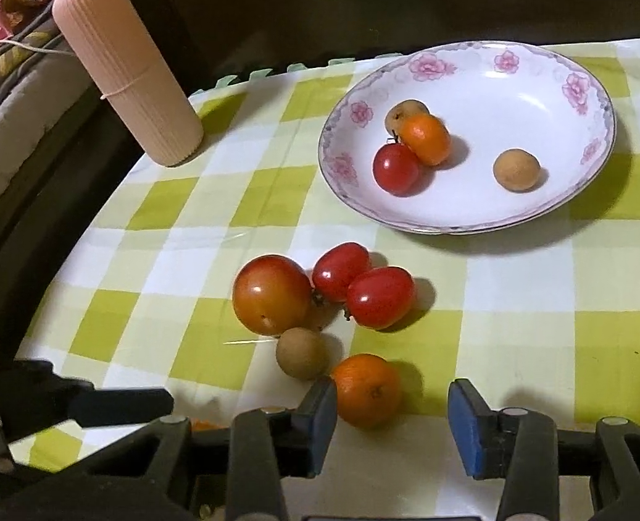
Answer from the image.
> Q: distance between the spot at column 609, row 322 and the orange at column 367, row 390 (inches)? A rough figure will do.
5
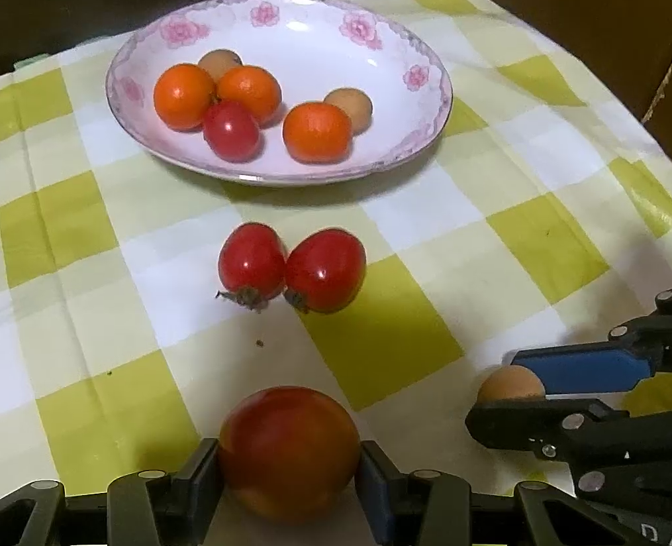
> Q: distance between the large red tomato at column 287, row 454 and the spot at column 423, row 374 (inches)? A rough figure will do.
3
